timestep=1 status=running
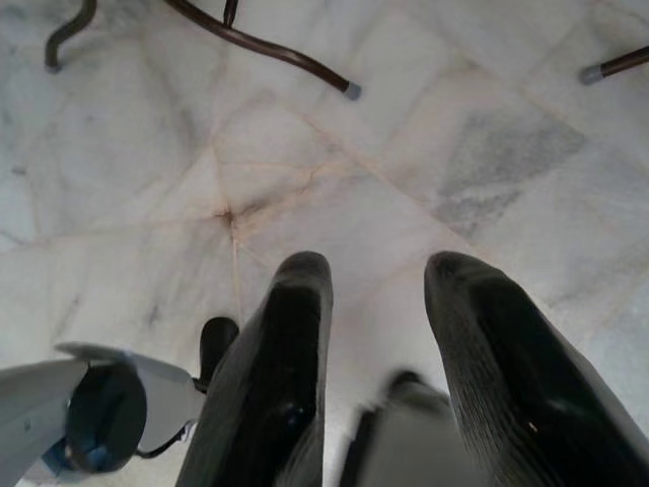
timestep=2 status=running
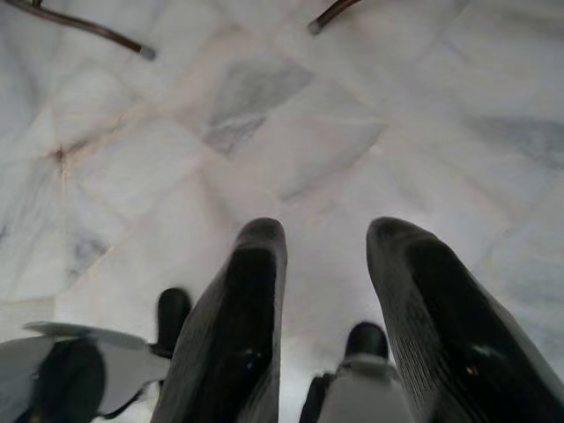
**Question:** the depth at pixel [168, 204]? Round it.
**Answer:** about 74 centimeters

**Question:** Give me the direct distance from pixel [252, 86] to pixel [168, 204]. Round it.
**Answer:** about 31 centimeters

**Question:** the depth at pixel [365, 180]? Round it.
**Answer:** about 67 centimeters

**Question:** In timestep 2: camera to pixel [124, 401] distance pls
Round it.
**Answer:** about 39 centimeters

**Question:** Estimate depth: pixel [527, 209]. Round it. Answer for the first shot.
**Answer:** about 65 centimeters

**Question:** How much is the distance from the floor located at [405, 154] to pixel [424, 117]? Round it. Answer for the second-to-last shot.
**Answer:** about 7 centimeters

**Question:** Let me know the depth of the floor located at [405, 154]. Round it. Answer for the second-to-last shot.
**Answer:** about 69 centimeters

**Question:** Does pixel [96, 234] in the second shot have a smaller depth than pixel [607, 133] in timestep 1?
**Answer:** no

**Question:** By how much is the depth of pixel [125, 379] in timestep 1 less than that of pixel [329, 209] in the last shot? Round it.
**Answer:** 33 centimeters

